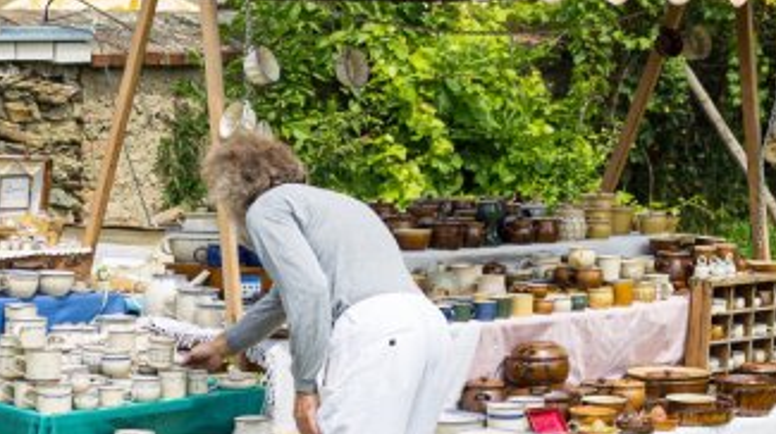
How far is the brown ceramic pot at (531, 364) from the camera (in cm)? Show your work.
Edges: (501, 365), (570, 365)
Actual span ≈ 25.4 cm
Span in pixels = 570 - 501 = 69 px
Focal length ≈ 1620 px
Depth = focal length · actual span / span in pixels = 1620 · 25.4 / 69 = 596.3 cm
